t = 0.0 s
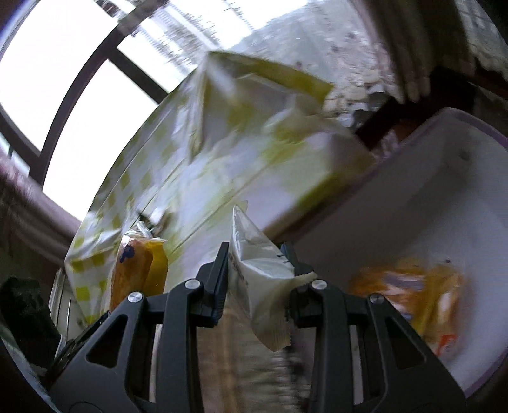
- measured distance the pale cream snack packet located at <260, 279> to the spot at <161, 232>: 32.0 cm
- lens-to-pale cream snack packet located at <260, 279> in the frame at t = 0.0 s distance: 8.3 cm
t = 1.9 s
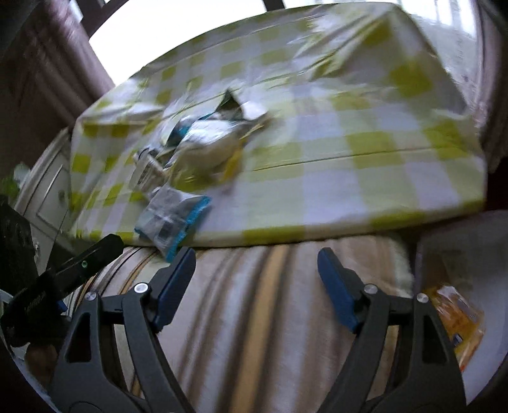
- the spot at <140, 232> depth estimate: 21.3 cm
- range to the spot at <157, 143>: 36.6 cm
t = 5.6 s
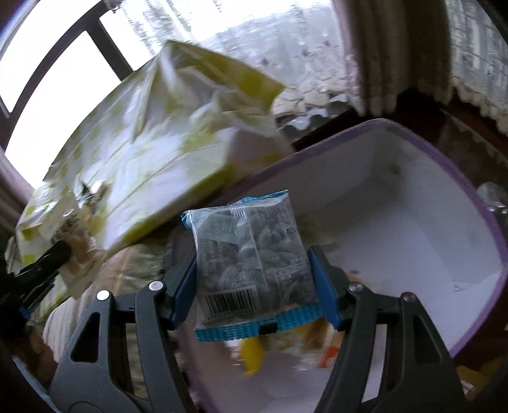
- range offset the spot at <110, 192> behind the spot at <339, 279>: 22.2 cm
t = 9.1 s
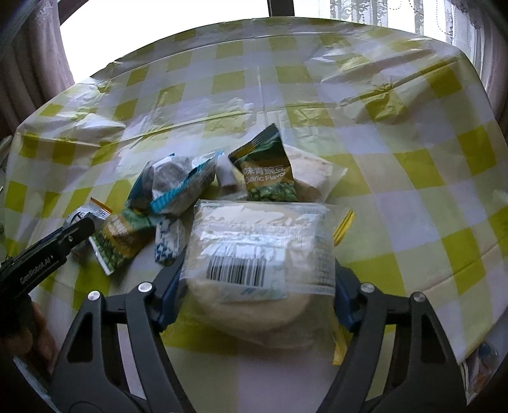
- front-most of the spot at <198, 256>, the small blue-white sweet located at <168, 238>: the spot at <198, 256>
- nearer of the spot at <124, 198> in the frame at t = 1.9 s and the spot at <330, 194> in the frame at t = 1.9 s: the spot at <330, 194> in the frame at t = 1.9 s
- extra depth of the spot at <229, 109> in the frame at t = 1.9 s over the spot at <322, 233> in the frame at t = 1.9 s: 11.0 cm
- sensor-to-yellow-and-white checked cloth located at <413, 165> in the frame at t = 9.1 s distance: 16.2 cm
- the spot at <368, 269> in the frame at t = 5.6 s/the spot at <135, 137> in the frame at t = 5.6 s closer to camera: the spot at <368, 269> in the frame at t = 5.6 s
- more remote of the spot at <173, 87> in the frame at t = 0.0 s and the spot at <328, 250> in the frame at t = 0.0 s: the spot at <173, 87> in the frame at t = 0.0 s
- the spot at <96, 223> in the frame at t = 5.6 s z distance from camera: 26.6 cm
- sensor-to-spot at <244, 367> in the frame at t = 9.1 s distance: 8.1 cm
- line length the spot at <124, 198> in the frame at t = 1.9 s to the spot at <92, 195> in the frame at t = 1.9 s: 20.6 cm
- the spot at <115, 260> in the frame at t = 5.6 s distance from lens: 17.8 cm
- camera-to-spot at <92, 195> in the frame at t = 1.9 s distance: 37.5 cm
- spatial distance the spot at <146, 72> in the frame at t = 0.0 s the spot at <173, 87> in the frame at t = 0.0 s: 14.5 cm
